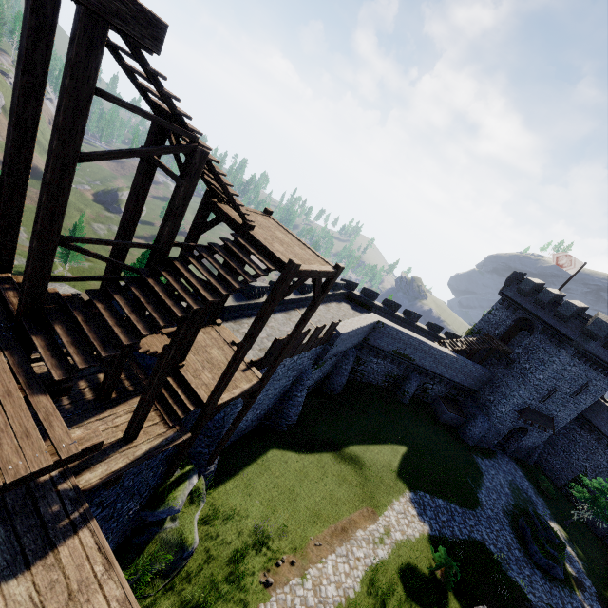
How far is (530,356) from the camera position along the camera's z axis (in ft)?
102

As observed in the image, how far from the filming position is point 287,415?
73.4 feet

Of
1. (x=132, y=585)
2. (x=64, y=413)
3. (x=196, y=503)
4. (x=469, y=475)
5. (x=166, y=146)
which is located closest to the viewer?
(x=166, y=146)

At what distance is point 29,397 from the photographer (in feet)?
16.8

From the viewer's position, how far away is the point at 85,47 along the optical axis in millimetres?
4199

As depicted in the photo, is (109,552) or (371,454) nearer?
(109,552)

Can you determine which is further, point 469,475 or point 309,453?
point 469,475

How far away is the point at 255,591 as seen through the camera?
1243 cm

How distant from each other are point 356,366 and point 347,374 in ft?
6.27

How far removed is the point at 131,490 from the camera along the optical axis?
9.91m

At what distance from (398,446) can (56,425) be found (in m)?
25.8

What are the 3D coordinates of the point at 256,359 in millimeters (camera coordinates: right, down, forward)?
(-2145, 2535, 13867)

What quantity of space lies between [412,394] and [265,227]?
28.1 metres

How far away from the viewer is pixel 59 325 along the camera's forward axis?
6.04 meters

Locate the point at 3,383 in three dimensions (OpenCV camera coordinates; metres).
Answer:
(-5.02, 1.32, 5.07)

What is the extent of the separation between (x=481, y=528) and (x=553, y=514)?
46.2 feet

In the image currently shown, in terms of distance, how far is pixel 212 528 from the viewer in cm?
1423

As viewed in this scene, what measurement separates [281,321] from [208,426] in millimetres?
7735

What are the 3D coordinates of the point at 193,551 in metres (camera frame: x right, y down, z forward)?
(-4.62, 10.32, 12.68)

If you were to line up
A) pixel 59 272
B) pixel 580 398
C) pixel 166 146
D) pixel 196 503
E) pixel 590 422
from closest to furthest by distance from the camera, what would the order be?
pixel 166 146 → pixel 196 503 → pixel 580 398 → pixel 590 422 → pixel 59 272

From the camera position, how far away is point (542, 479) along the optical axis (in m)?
32.7

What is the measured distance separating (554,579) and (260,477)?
74.0 feet

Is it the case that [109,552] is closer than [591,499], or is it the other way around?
[109,552]
